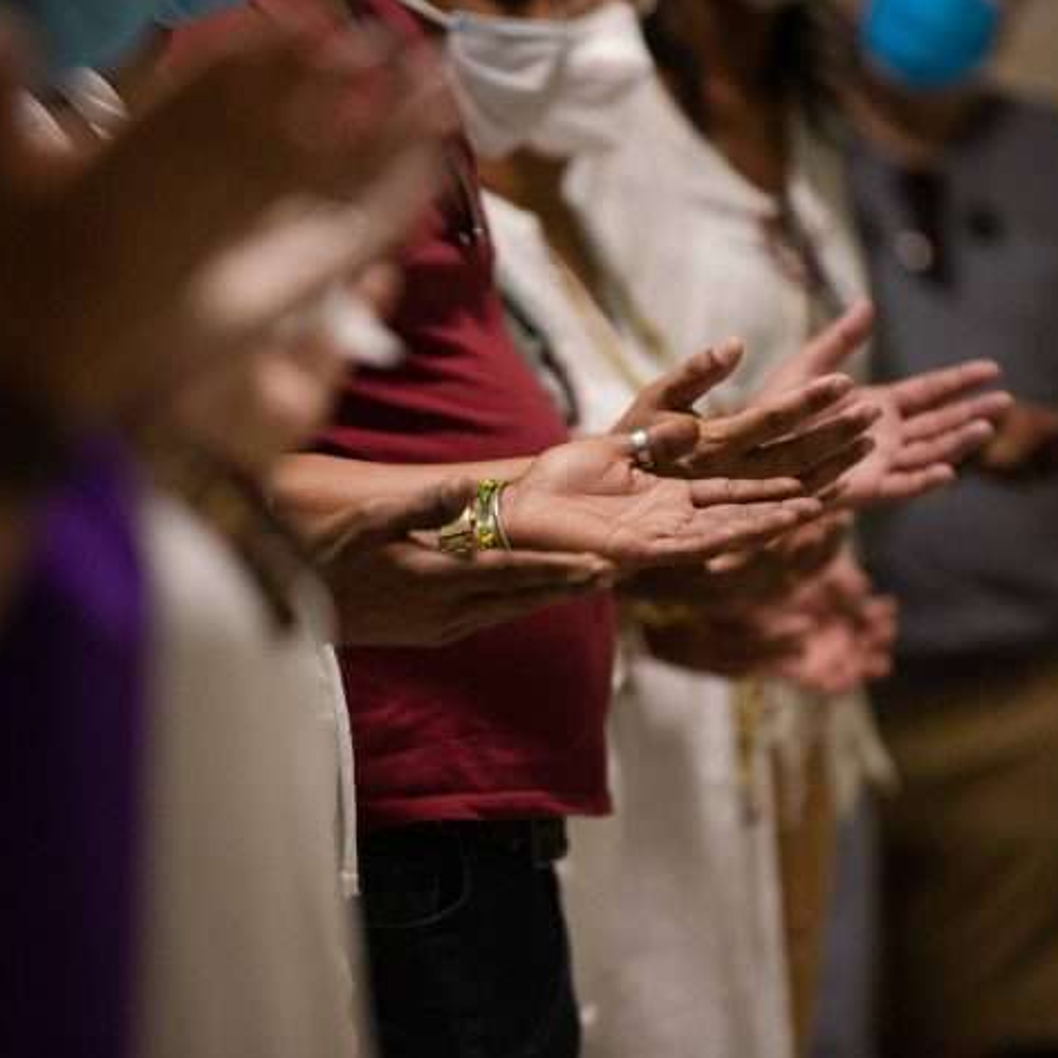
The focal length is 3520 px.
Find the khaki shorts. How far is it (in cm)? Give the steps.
Pixel: (1007, 852)
Opposite edges: (989, 1045), (1038, 660)
Apparent size = sqrt((1038 - 989)^2 + (1045 - 660)^2) = 388 px
Actual size: about 38.3 cm
Distance from the camera = focal length * actual size / apparent size = 3520 * 38.3 / 388 = 347.5 cm
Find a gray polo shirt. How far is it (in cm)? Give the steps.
Pixel: (1052, 337)
Opposite edges: (989, 655), (1029, 104)
Apparent size = sqrt((1029 - 989)^2 + (655 - 104)^2) = 552 px
Actual size: about 52.6 cm
Distance from the camera = focal length * actual size / apparent size = 3520 * 52.6 / 552 = 335.4 cm
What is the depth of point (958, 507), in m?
3.314
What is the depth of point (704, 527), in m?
2.293
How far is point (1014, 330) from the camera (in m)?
3.297
